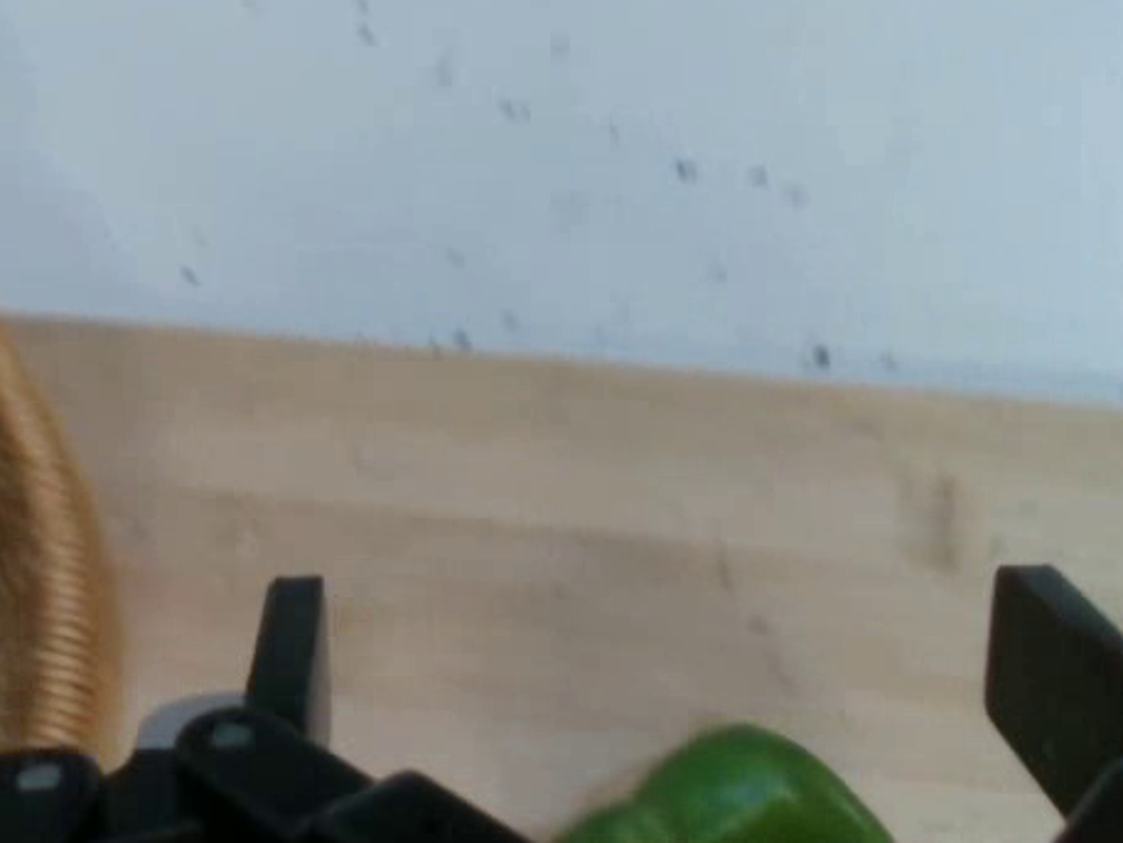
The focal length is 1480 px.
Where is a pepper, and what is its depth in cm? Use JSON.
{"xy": [728, 799], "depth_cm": 26.3}
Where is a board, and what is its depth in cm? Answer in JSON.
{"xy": [571, 509], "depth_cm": 37.0}
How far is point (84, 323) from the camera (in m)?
0.415
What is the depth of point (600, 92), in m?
0.424
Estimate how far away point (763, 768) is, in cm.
26.7
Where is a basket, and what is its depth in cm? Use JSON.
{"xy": [55, 583], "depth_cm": 31.4}
